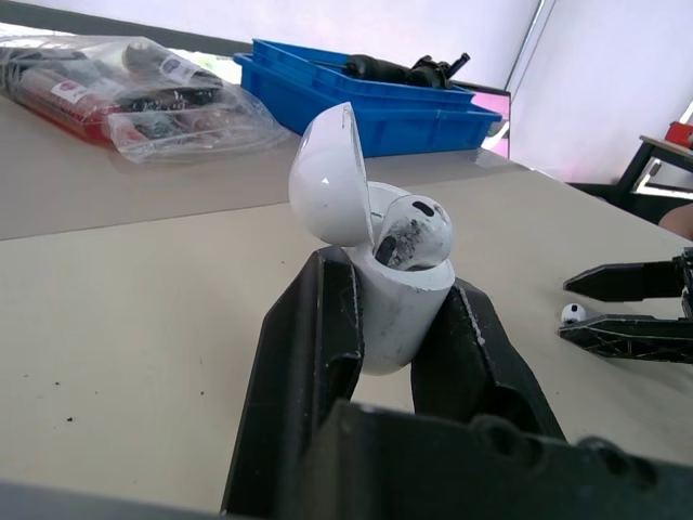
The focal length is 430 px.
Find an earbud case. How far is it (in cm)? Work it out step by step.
Location: (380, 275)
Endpoints: (319, 116), (419, 345)
Size in the image = √((419 - 319)² + (345 - 116)²) = 250 px
Physical size ≈ 4.5 cm
Depth = focal length × physical size / size in the image = 430 × 4.5 / 250 = 7.7 cm
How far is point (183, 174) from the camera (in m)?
0.350
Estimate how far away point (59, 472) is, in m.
0.138
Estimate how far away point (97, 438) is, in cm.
15.0
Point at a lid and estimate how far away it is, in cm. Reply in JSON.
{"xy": [325, 172], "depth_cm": 6.5}
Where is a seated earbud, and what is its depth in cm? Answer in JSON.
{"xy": [417, 230], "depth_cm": 7.5}
